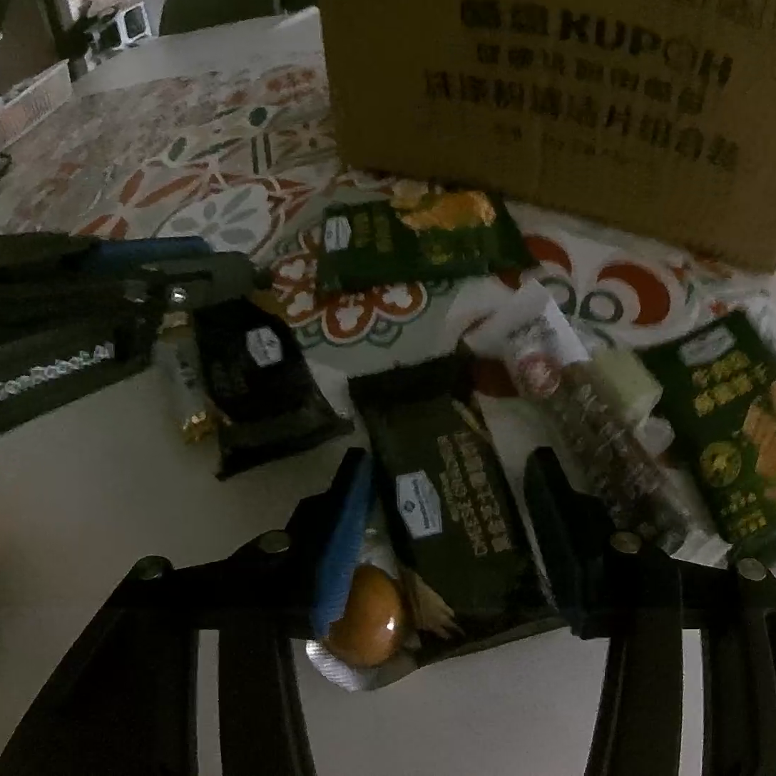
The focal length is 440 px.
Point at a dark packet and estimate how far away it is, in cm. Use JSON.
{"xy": [452, 233], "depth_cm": 17.1}
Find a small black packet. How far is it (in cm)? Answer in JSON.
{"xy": [266, 394], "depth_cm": 12.6}
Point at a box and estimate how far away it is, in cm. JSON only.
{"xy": [647, 63], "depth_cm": 12.2}
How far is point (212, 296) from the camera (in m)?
0.13
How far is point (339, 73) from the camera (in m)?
0.17
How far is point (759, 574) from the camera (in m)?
0.06
